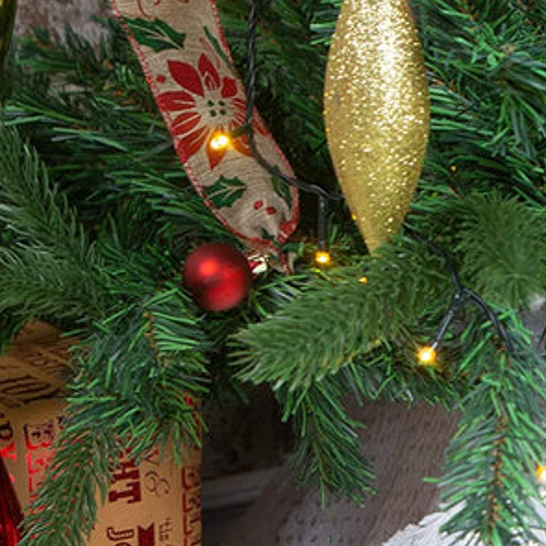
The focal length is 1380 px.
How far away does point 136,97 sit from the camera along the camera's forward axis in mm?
734

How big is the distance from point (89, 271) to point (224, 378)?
0.10 meters

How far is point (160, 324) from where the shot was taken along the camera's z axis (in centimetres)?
65

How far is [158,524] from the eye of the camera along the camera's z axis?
2.55ft

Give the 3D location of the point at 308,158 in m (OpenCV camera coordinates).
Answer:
(0.02, -0.06, 0.73)

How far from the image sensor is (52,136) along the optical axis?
29.7 inches

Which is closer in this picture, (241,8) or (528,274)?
(528,274)

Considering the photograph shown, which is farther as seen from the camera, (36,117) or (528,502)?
(36,117)

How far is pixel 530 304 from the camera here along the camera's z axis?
0.52 m

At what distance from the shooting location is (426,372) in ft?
2.11

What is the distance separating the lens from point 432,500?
0.81 m

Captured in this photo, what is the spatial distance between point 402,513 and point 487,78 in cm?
33

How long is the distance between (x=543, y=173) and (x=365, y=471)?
0.65 feet

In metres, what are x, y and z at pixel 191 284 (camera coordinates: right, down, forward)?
(-0.04, 0.01, 0.66)

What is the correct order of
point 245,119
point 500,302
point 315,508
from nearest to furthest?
point 500,302, point 245,119, point 315,508

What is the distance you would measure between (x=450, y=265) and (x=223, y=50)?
16 cm

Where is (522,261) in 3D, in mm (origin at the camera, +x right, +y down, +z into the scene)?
(98, -4, 534)

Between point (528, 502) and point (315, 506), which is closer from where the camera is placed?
point (528, 502)

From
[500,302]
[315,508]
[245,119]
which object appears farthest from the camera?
[315,508]

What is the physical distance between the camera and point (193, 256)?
65 cm

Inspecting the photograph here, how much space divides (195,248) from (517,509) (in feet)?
0.76

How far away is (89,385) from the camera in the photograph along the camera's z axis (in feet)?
2.19

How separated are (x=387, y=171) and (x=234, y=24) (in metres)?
0.19
